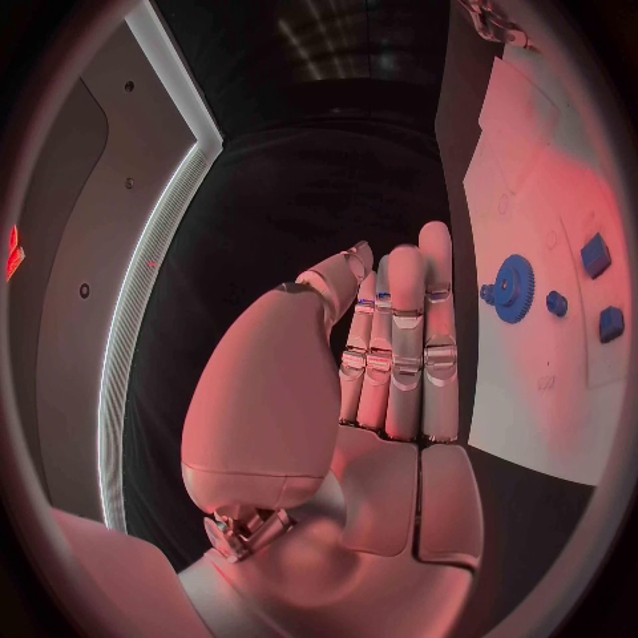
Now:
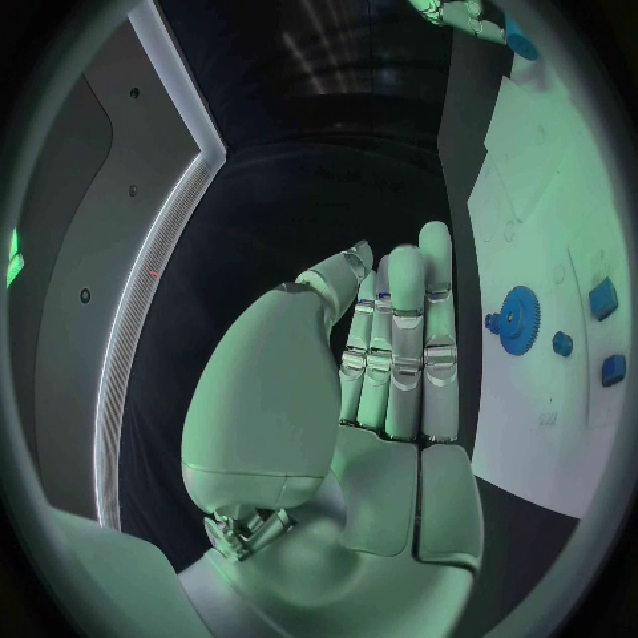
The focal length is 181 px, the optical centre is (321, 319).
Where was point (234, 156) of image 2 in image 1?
[231, 144]
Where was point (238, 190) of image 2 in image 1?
[236, 178]
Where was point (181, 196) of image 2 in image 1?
[178, 186]
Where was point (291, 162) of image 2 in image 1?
[289, 148]
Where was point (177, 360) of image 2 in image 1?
[178, 349]
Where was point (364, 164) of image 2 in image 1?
[362, 148]
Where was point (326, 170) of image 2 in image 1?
[323, 155]
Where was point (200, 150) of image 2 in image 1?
[196, 140]
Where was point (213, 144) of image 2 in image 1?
[209, 133]
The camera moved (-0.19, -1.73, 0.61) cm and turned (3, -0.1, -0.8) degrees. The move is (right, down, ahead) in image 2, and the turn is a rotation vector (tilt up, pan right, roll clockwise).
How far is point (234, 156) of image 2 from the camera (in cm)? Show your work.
Match in image 1: (231, 144)
Lens distortion: too large to triangulate
Estimated depth ≈ 112.1 cm
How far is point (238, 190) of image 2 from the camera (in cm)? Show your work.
Match in image 1: (236, 178)
Lens distortion: too large to triangulate
Estimated depth ≈ 97.6 cm
